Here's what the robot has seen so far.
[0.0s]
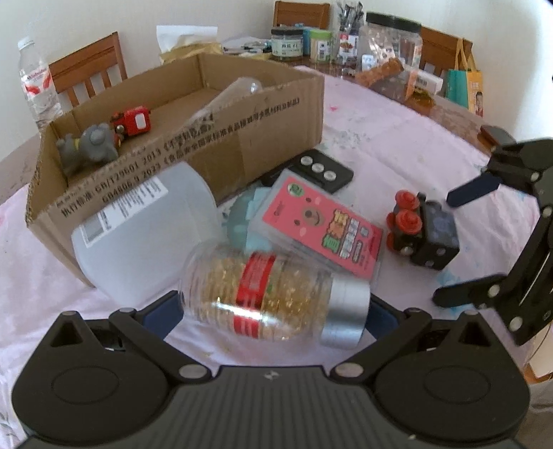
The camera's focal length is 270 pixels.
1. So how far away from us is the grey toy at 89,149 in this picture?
0.215 metres
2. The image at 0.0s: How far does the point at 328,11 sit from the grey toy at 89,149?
1.318 metres
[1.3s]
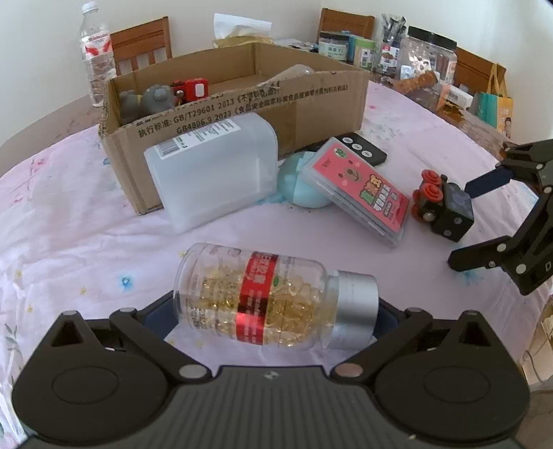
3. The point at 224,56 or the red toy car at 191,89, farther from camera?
The point at 224,56
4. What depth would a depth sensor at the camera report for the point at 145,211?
0.193 metres
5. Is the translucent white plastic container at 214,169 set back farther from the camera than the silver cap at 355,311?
Yes
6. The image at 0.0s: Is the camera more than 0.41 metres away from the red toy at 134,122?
No
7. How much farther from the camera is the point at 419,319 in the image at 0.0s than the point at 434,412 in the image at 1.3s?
0.043 metres
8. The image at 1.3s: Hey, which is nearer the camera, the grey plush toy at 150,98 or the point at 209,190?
The point at 209,190
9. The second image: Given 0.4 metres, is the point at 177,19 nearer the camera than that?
No
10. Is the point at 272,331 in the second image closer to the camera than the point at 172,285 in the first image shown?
Yes
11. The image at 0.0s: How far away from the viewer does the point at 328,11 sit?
0.978 metres
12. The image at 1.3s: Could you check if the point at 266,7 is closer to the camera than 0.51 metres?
No
